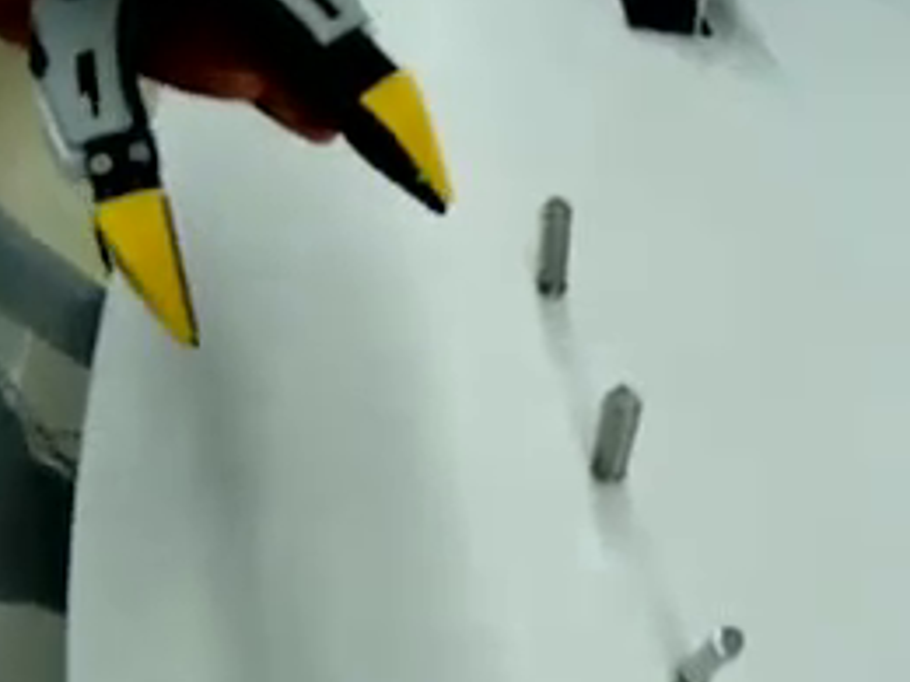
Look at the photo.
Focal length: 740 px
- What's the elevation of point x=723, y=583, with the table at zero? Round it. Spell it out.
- zero centimetres
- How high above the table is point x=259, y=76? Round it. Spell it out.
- sixteen centimetres
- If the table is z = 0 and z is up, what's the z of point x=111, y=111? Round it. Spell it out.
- eighteen centimetres
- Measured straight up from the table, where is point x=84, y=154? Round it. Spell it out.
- eighteen centimetres
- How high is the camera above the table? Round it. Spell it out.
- twenty-eight centimetres
